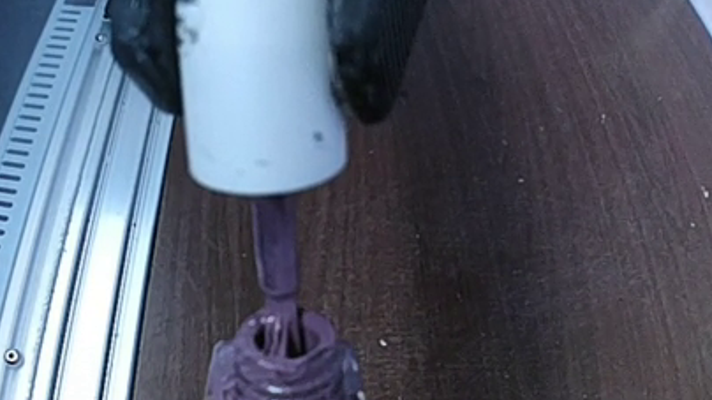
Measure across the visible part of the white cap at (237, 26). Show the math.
Real size ≈ 1.4 cm
Edges: (178, 32), (327, 19)
Size in the image = √((327 − 178)² + (32 − 19)²) = 150 px
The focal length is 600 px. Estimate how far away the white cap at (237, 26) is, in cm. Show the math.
Distance = focal length × real size ÷ size in the image = 600 × 1.4 ÷ 150 = 5.6 cm
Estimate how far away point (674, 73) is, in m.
0.62
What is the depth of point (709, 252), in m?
0.45
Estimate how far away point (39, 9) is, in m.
0.51
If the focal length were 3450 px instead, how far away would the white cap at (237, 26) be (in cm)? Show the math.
Distance = focal length × real size ÷ size in the image = 3450 × 1.4 ÷ 150 = 32.2 cm
